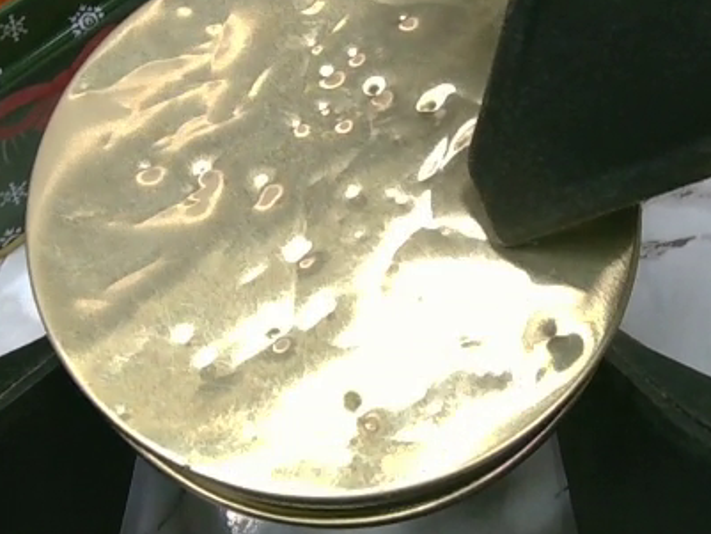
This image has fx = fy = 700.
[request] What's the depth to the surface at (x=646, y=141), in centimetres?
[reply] About 6.6 cm.
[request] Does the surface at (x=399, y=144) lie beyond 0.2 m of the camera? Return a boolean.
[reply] False
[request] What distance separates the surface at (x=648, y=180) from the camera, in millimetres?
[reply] About 68 mm.
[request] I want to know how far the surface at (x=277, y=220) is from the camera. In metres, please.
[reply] About 0.092 m.
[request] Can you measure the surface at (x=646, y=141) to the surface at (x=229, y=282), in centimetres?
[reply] About 5.2 cm.
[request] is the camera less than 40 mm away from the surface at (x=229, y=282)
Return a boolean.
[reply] False
